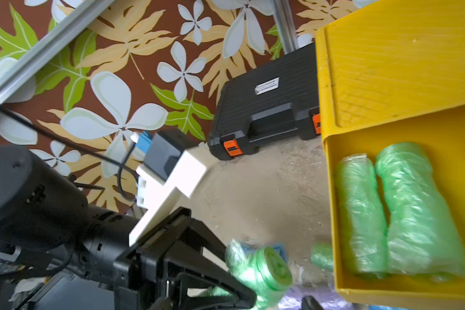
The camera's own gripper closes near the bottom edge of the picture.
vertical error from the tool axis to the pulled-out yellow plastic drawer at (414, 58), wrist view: up: 9.9 cm
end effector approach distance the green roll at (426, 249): 5.7 cm
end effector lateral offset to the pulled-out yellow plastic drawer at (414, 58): right: 17.1 cm
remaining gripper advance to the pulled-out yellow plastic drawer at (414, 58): 17.4 cm
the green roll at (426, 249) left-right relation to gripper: right
